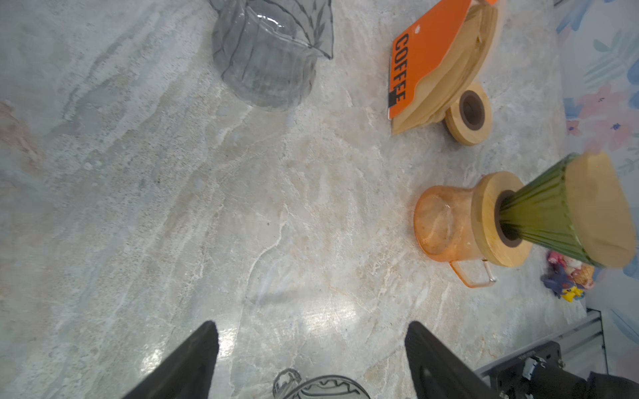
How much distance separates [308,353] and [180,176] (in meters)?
0.23

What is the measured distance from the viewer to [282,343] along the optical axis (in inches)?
9.65

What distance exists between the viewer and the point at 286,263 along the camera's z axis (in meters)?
0.25

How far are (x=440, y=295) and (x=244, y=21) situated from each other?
0.40 meters

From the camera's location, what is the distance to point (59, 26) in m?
0.19

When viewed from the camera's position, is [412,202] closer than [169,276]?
No

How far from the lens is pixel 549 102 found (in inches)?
19.89

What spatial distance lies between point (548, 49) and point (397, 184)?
56.4 centimetres

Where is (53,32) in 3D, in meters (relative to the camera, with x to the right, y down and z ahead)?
(-0.223, -0.138, 0.191)

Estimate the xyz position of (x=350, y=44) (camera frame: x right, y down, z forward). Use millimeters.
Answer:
(51, -206, 308)

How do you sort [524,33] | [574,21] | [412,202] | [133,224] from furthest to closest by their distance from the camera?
[574,21] → [524,33] → [412,202] → [133,224]

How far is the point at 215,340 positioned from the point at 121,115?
21.9 centimetres

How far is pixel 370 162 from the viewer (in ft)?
1.01

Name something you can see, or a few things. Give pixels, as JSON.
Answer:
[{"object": "orange glass carafe", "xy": [443, 224]}, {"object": "green ribbed glass dripper", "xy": [539, 213]}]

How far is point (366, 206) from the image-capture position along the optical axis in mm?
299

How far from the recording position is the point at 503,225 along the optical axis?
24.5cm

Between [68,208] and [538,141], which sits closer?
[68,208]

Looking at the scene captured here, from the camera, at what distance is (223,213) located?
0.762 feet
